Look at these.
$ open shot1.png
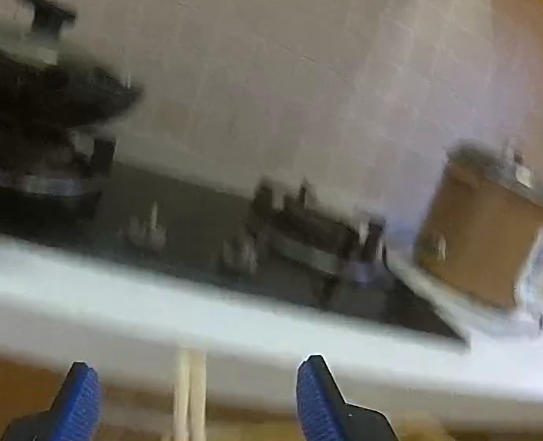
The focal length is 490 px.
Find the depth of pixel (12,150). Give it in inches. About 20.7 inches.
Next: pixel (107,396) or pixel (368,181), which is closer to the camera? That would be pixel (107,396).
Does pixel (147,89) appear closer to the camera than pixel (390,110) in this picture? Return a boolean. True
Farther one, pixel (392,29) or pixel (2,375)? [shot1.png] Pixel (392,29), I'd say.
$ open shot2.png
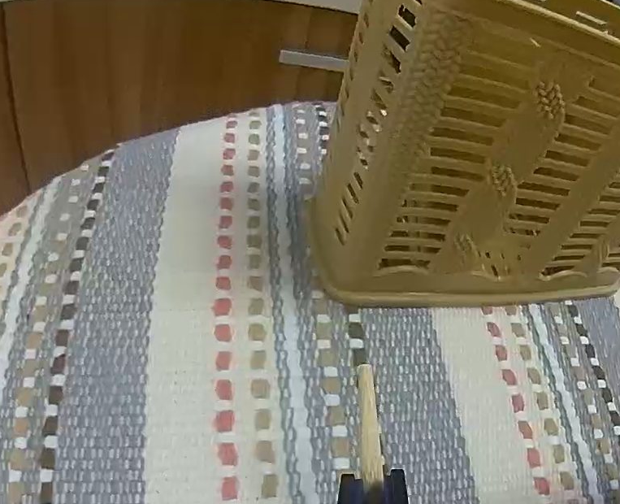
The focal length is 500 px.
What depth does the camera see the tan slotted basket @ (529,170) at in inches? Close to 6.9 inches.
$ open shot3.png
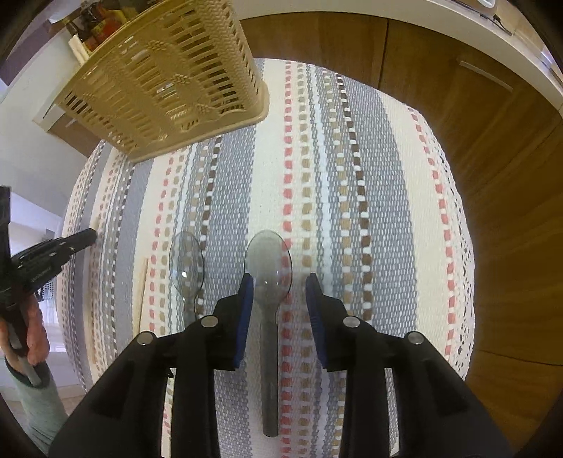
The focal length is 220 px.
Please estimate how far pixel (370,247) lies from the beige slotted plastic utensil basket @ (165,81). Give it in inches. About 8.0 inches, straight-line.
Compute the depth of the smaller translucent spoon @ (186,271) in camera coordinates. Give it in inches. I'd estimate 6.6 inches.
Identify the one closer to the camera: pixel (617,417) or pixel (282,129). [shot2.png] Pixel (617,417), by the look of it.
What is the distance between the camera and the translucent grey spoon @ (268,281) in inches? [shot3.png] The camera is 6.0 inches from the translucent grey spoon @ (268,281).
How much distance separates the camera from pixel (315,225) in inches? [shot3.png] It's about 6.1 inches away.
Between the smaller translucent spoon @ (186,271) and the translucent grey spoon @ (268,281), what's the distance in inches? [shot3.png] Roughly 2.9 inches in a straight line.
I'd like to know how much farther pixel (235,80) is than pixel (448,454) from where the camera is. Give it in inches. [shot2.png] 7.8 inches farther.
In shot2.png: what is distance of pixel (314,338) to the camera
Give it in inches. I'd say 8.3 inches.
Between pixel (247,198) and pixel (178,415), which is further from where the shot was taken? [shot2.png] Pixel (247,198) is deeper.
